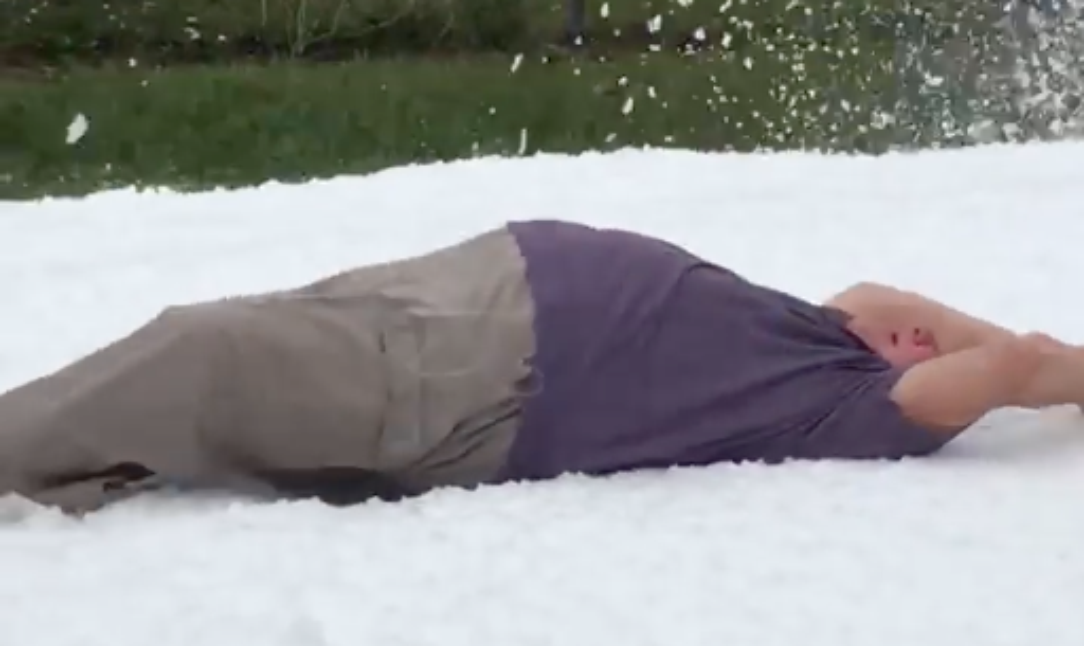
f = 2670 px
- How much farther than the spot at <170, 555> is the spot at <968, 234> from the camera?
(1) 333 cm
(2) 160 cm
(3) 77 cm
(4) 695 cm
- 2
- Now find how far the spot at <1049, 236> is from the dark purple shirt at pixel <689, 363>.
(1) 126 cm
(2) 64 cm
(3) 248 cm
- 1
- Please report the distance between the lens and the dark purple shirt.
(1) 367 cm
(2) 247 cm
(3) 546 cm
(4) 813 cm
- 1
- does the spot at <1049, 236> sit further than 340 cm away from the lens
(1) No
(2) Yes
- 2
